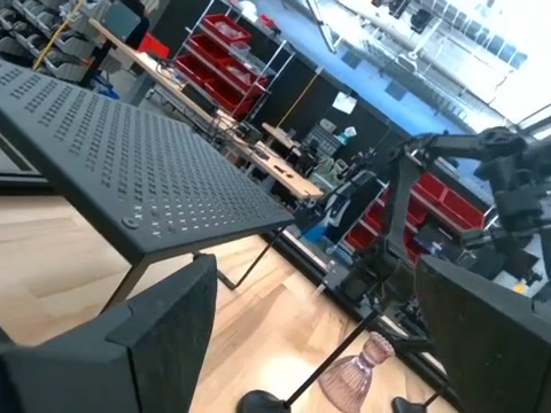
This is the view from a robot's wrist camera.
Operator: What's the left-right and up-down distance between where the gripper is pointing and the pink cup at (358,373)?
Robot: 7.9 cm right, 29.5 cm down
Operator: how much further does the gripper need to advance to be level with the pink cup at (358,373)
Robot: 27.0 cm
